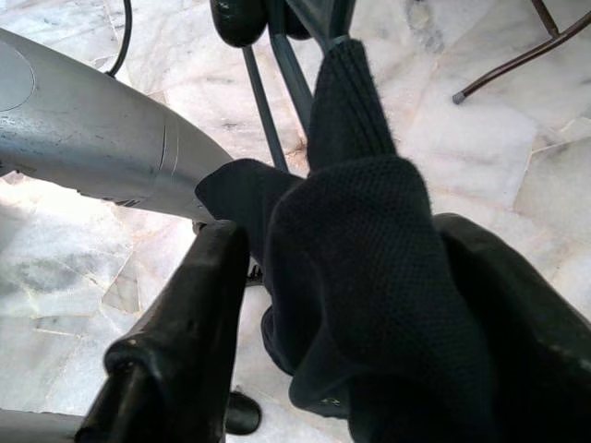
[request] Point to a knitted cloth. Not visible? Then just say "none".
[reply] (368,231)
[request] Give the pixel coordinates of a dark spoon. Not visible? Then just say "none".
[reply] none
